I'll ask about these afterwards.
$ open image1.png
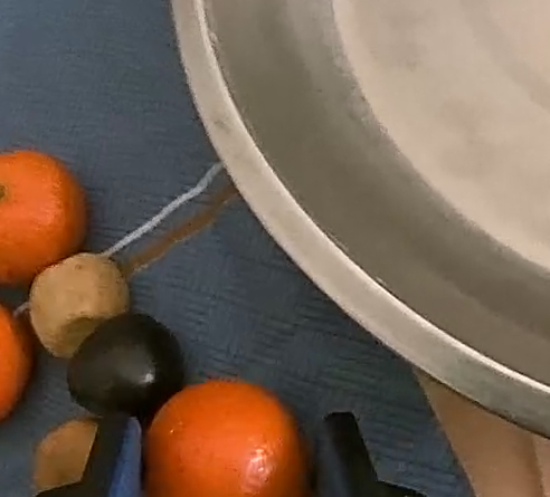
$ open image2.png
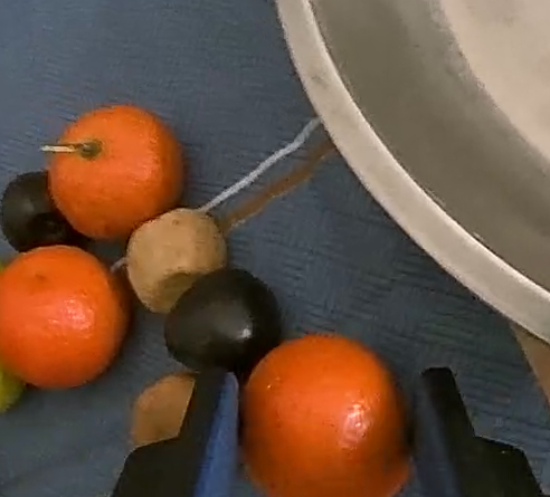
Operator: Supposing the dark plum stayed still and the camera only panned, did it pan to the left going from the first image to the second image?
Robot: yes
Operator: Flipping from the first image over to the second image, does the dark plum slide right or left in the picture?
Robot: right
